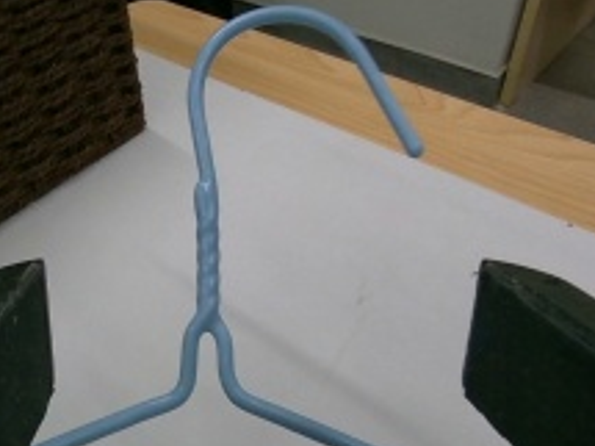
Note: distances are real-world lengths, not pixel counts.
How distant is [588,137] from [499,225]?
119.0 centimetres

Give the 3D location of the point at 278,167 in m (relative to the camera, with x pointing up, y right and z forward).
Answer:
(0.029, -0.012, 0.325)

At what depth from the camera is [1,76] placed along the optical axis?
258mm

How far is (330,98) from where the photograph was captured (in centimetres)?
40.9

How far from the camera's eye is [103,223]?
29.4 cm

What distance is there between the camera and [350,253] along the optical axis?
28.0 centimetres

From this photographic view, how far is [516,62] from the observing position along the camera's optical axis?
1.384m

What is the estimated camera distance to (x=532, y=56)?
4.675 ft

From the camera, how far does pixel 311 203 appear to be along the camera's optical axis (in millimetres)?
305

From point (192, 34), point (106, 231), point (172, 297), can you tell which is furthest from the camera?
point (192, 34)

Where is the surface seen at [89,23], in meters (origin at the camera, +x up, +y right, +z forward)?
(0.098, -0.102, 0.288)

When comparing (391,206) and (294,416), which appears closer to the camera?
(294,416)

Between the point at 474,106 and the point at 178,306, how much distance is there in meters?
0.240

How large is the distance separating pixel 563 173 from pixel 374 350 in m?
0.176

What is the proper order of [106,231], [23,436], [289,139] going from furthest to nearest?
1. [289,139]
2. [106,231]
3. [23,436]

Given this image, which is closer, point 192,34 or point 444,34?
point 192,34

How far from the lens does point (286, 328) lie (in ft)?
0.816

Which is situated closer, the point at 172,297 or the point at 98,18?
the point at 172,297

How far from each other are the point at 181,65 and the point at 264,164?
0.156 m

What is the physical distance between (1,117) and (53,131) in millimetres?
33

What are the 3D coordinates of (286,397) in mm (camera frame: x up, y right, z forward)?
(-66, -5, 225)

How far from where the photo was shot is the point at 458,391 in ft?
0.754

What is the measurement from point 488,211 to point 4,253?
0.766 ft
